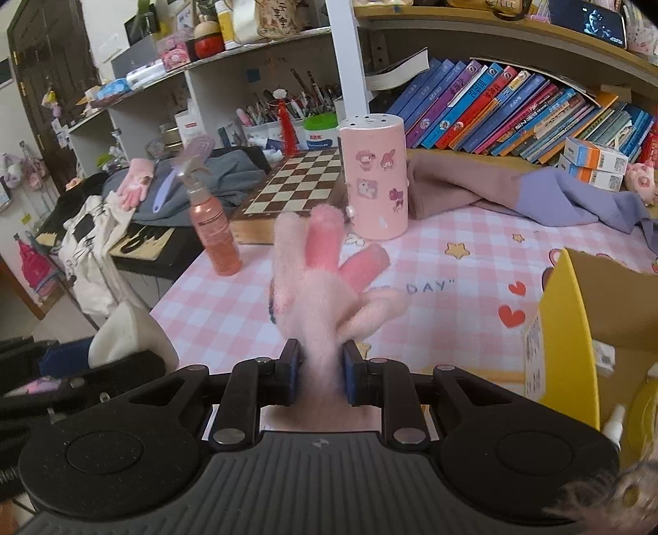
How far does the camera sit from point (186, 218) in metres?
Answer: Roughly 0.52 m
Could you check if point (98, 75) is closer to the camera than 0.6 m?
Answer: No
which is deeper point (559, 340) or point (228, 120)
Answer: Point (228, 120)
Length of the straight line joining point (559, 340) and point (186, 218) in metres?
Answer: Roughly 0.56 m
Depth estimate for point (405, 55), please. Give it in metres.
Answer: Roughly 0.58 m
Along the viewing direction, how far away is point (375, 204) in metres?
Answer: Roughly 0.39 m
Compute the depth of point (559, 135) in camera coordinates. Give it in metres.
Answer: Roughly 0.42 m
